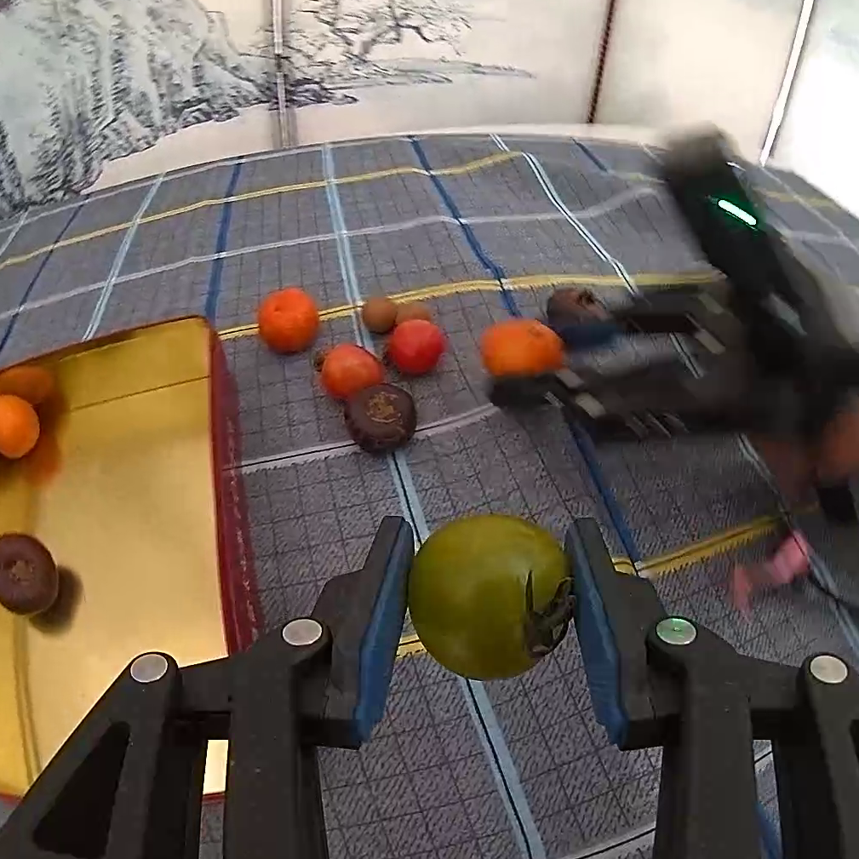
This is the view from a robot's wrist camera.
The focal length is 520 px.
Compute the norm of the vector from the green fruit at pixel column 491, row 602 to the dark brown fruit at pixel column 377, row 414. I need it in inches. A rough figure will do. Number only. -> 7
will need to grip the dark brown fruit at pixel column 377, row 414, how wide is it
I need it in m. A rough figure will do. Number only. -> 0.04
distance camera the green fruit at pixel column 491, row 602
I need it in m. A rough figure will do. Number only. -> 0.10
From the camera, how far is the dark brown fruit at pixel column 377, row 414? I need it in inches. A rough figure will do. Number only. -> 10
